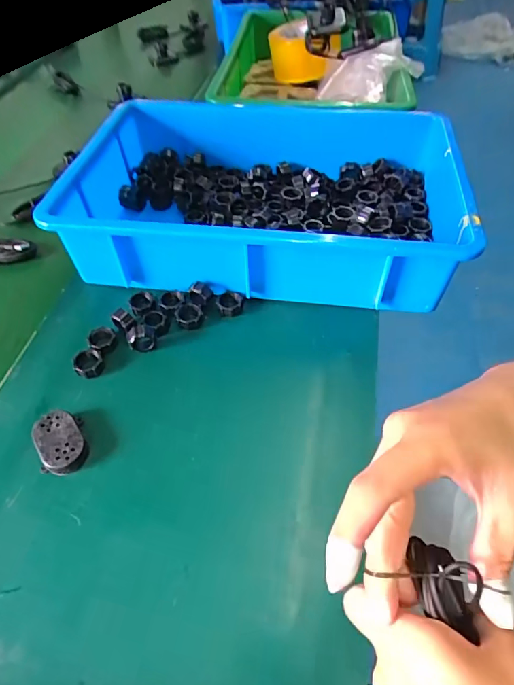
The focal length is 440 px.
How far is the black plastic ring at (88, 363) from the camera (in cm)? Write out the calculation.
Opposite edges: (72, 364), (104, 364)
Actual span ≈ 3.0 cm
Apparent span = 104 - 72 = 32 px
Distance = focal length · actual span / apparent span = 440 · 3.0 / 32 = 41.2 cm
